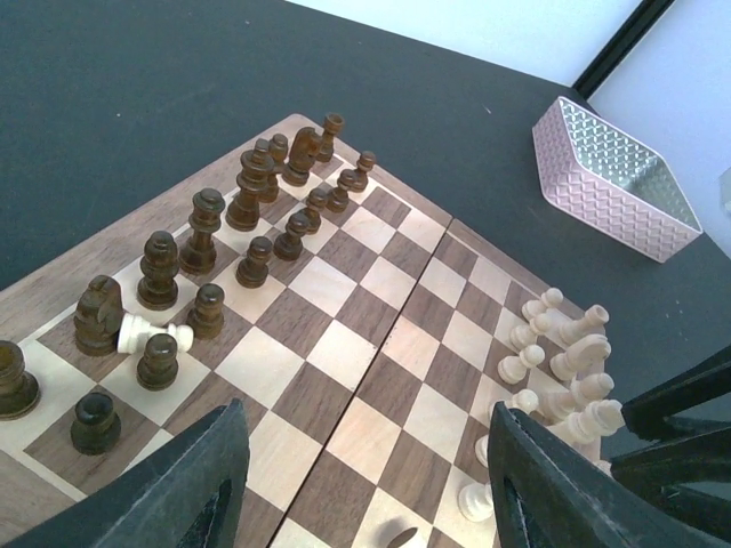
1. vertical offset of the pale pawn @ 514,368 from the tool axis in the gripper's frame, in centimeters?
Go 8.6 centimeters down.
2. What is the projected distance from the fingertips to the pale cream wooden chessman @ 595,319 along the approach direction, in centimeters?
17.7 centimeters in the pointing direction.
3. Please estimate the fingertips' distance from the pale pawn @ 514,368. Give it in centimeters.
18.1 centimeters in a straight line.
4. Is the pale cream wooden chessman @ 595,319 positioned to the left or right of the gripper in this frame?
The answer is right.
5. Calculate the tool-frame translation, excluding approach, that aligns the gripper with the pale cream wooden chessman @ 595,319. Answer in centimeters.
It's 14.4 centimeters right and 7.8 centimeters down.
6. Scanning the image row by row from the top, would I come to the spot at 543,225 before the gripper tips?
Yes.
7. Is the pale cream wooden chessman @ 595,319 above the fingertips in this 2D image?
Yes.
